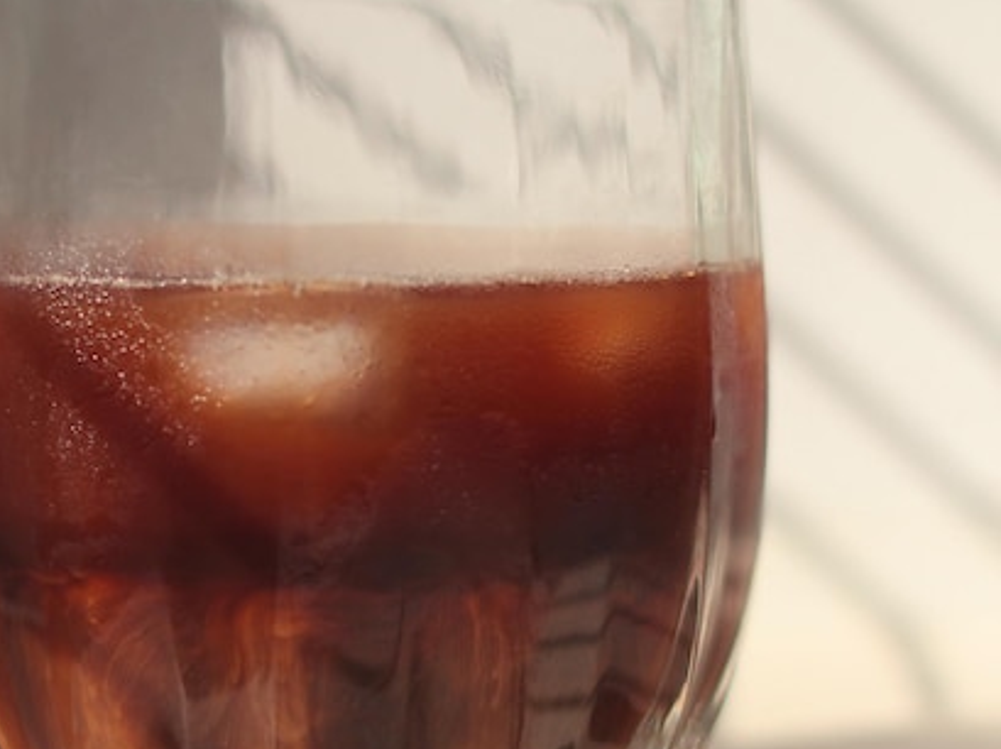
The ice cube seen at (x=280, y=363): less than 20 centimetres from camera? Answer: no
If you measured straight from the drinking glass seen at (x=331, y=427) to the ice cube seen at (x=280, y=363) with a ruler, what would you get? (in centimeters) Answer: Estimated: 0.7 centimetres.
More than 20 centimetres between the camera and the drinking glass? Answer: yes
